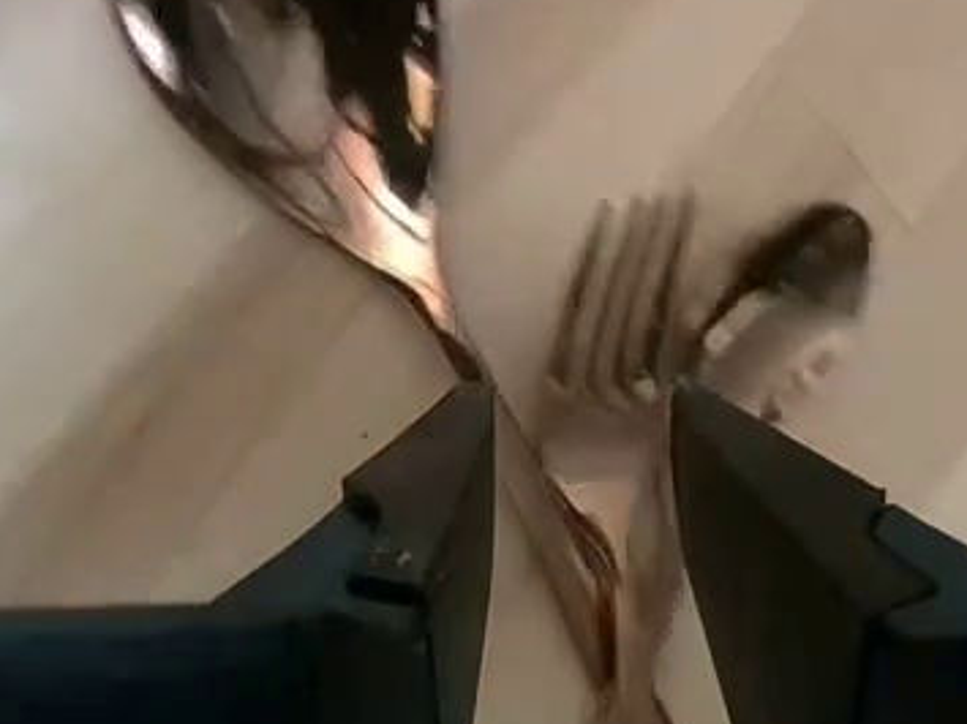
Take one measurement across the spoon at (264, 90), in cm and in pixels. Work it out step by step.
Real size ≈ 4.0 cm
Edges: (164, 104), (439, 66)
Apparent size = √((439 - 164)² + (104 - 66)²) = 278 px
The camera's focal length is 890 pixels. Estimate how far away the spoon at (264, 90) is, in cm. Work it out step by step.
Distance from the camera = focal length · real size / apparent size = 890 · 4.0 / 278 = 12.8 cm
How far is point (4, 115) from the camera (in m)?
0.115
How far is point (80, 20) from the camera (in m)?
0.117
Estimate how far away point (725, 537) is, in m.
0.086
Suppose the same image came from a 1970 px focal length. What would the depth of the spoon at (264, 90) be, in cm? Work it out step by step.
Distance from the camera = focal length · real size / apparent size = 1970 · 4.0 / 278 = 28.3 cm
